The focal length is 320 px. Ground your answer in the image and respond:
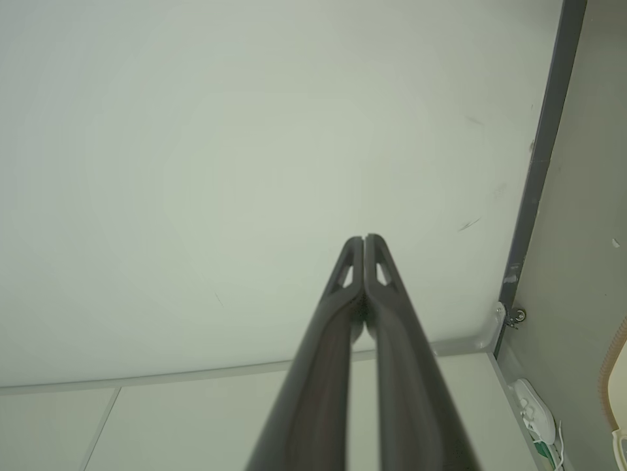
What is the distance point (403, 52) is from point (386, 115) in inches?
4.21

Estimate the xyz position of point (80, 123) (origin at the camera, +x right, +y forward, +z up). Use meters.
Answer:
(-0.410, 0.600, 0.197)

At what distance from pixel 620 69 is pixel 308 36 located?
489mm

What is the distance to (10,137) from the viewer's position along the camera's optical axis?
0.61 metres

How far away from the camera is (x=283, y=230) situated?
73.6 cm

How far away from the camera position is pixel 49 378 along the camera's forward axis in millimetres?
1050

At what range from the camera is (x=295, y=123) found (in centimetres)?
59.7

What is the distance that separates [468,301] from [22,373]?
1.36m

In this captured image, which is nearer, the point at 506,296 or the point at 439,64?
the point at 439,64

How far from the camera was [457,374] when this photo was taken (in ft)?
2.89

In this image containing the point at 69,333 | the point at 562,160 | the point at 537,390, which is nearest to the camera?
the point at 562,160

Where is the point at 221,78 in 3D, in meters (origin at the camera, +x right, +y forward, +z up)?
(-0.154, 0.555, 0.264)

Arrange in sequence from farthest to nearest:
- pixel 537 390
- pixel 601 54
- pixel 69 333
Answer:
1. pixel 69 333
2. pixel 537 390
3. pixel 601 54

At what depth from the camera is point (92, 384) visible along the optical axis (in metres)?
1.01

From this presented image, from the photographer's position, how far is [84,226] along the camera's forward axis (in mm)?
727

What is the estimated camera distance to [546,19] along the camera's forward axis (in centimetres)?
48.6

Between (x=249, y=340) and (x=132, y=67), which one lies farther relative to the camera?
(x=249, y=340)

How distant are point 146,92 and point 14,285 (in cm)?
62.2

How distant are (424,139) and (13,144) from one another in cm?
76.5

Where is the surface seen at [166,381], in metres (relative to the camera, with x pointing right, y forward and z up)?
(-0.433, 0.999, -0.434)

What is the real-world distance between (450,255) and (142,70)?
29.10 inches

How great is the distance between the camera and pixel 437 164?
2.102ft

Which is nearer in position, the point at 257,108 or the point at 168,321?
the point at 257,108
